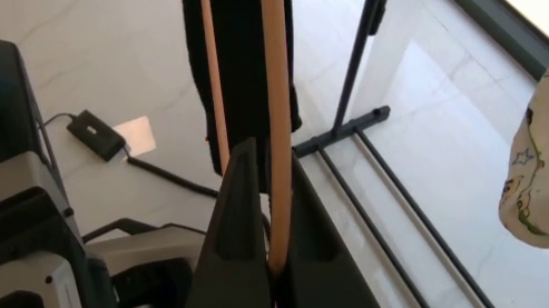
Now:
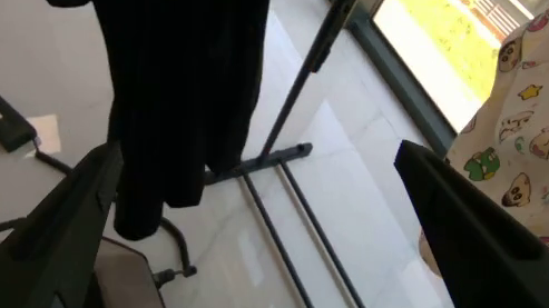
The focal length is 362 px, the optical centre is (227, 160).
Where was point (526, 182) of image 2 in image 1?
out of view
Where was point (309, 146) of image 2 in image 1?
[385, 109]
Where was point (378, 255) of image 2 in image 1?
[480, 215]
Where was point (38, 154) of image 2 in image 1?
[129, 159]
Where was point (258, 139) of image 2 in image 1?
[330, 111]
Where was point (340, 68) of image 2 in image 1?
[414, 15]
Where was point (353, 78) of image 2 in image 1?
[431, 23]
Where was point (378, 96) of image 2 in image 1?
[463, 37]
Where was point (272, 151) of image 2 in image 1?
[345, 121]
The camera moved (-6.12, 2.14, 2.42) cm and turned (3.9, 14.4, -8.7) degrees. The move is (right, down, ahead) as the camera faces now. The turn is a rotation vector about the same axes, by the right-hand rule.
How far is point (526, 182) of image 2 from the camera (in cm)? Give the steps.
In image 1: out of view, so can't triangulate
Depth by eye ≈ 43.9 cm
